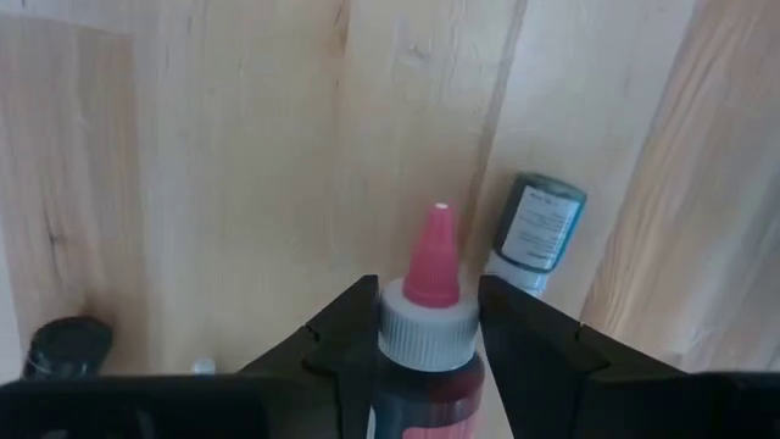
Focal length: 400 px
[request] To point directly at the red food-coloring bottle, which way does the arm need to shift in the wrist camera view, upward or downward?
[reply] down
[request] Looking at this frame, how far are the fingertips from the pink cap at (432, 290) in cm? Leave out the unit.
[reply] 1.4
